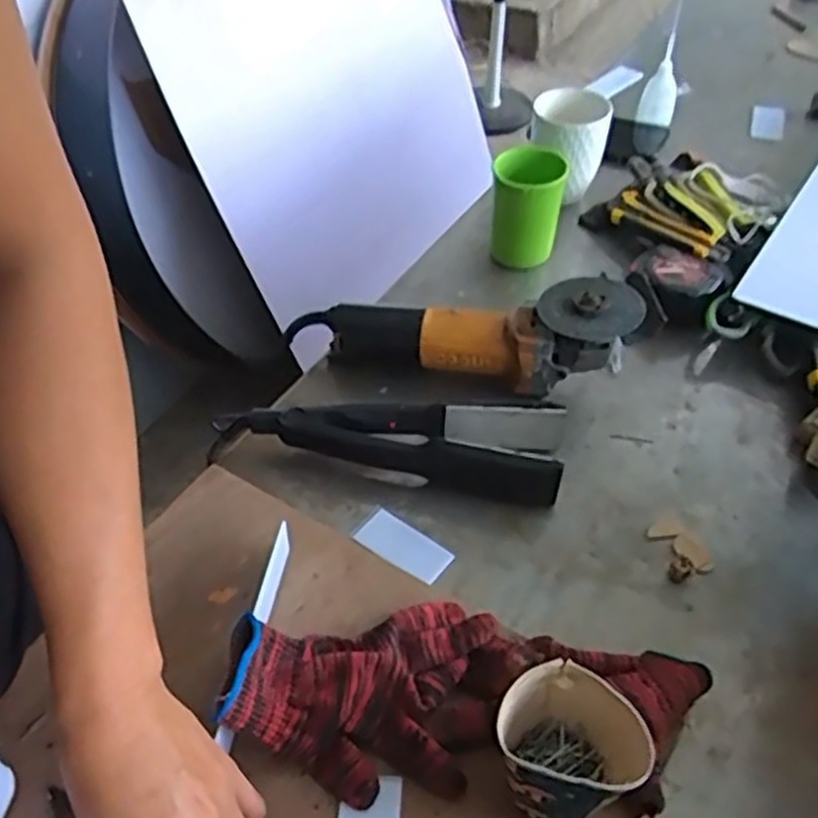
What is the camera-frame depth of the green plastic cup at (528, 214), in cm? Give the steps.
Edges: (531, 144), (527, 270)
Real size across the line of sight ≈ 13.5 cm
Size in the image = √((531 - 527)² + (270 - 144)²) = 126 px
Focal length ≈ 790 px
Depth = focal length × real size / size in the image = 790 × 13.5 / 126 = 84.6 cm
